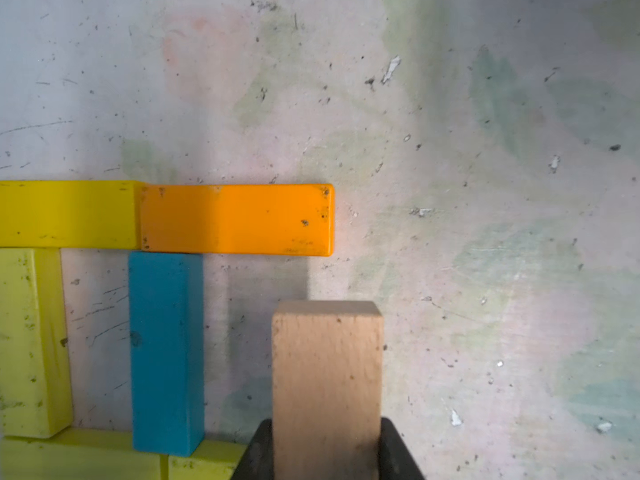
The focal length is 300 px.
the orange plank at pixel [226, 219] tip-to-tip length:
3.4 inches
